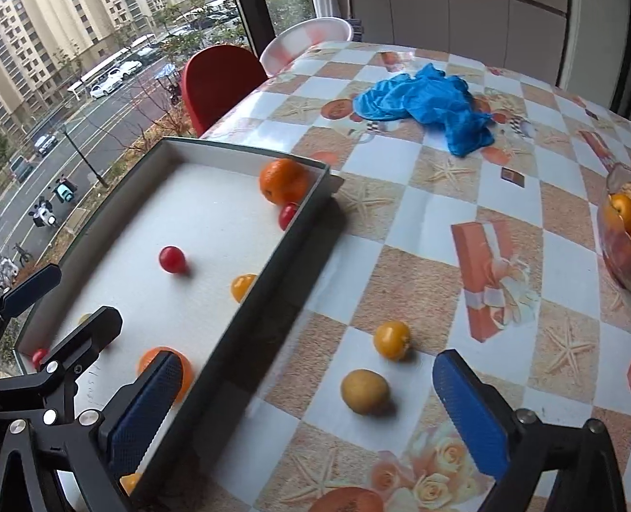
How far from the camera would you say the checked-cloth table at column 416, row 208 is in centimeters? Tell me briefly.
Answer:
The checked-cloth table at column 416, row 208 sits about 22.5 centimeters away.
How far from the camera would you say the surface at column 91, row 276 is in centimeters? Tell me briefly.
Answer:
The surface at column 91, row 276 sits about 23.7 centimeters away.
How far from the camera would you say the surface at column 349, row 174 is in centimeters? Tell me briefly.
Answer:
The surface at column 349, row 174 sits about 25.9 centimeters away.
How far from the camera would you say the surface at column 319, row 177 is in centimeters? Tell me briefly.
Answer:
The surface at column 319, row 177 sits about 21.1 centimeters away.
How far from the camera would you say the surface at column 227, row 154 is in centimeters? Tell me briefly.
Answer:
The surface at column 227, row 154 sits about 26.4 centimeters away.
